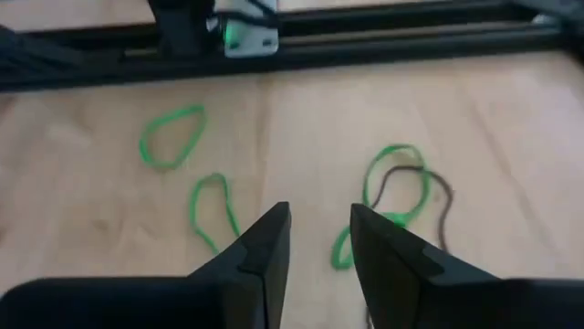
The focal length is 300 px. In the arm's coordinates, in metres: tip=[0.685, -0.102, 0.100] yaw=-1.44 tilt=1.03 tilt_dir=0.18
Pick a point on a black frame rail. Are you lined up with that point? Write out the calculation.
Black frame rail: at (94, 56)
Spot straight below the gripper: (320, 285)
Offset right in the image ≈ -0.202 m
Offset up in the image ≈ 0.197 m
Image right, in the arm's axes = (cos(yaw), sin(yaw)) = (cos(-1.44), sin(-1.44)) = (0.130, -0.991)
Image up, in the arm's axes = (-sin(yaw), cos(yaw)) = (0.991, 0.130)
Move = offset right × image right + offset up × image up = -0.202 × (0.130, -0.991) + 0.197 × (0.991, 0.130) = (0.169, 0.226) m
Goal = tip + move = (0.685, -0.102) + (0.169, 0.226) = (0.854, 0.124) m
Length of the move = √(0.169² + 0.226²) = 0.282 m
Lined up (within 0.02 m)? 0.282 ≥ 0.02, so no
